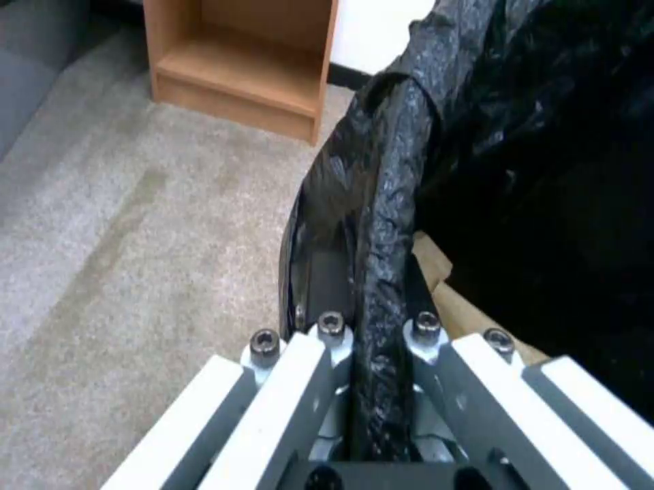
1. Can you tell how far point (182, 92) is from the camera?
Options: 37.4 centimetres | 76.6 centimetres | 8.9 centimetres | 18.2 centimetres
76.6 centimetres
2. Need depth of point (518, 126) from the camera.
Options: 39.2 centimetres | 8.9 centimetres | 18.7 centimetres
18.7 centimetres
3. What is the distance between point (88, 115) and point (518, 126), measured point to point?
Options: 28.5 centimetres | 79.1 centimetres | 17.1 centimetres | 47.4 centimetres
79.1 centimetres
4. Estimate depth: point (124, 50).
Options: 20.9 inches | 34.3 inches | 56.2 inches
34.3 inches
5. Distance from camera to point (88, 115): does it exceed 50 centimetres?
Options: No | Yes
Yes
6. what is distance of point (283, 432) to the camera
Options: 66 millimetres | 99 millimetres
66 millimetres
